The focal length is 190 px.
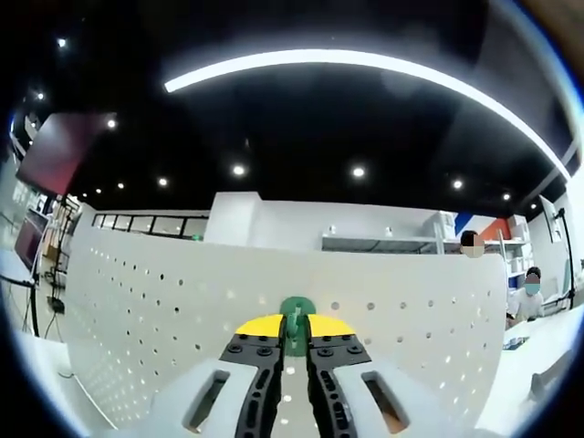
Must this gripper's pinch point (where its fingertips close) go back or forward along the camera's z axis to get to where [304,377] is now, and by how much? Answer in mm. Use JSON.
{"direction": "back", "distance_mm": 22}

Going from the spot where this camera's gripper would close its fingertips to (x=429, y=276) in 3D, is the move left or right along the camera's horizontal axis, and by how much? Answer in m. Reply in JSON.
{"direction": "right", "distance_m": 0.095}

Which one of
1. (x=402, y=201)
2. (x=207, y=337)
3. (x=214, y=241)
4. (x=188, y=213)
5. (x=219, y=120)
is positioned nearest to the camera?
(x=207, y=337)

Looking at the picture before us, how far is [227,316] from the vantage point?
0.423ft

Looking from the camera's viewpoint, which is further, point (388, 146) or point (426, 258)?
point (388, 146)

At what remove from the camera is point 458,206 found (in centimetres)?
261.5

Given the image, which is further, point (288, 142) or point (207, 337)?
point (288, 142)

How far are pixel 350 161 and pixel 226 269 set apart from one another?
2580mm

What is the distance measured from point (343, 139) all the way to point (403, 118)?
808 mm

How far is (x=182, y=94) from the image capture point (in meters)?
1.680

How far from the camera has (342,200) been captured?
3.002 meters

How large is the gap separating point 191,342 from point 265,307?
0.249ft

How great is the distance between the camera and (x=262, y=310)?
12.8 cm

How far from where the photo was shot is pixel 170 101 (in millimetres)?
1742

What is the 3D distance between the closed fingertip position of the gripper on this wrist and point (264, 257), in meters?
0.049

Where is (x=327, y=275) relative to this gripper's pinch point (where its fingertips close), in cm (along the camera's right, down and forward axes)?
(1.2, -2.0, 0.7)

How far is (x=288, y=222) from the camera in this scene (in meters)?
2.861

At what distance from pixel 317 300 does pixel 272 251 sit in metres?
0.050

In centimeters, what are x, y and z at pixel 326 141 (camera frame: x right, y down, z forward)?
(39.3, -105.2, 224.0)

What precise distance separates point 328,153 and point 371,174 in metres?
0.695

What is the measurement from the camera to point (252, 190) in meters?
3.110

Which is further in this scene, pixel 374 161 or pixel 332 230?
pixel 374 161

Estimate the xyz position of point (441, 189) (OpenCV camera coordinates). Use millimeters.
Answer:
(2359, -589, 2421)

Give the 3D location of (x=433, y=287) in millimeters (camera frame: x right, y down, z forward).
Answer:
(110, 49, 118)

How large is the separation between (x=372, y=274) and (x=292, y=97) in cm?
218.9

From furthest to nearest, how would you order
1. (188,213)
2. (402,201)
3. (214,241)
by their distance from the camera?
(188,213)
(402,201)
(214,241)

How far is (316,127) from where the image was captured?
6.841 ft
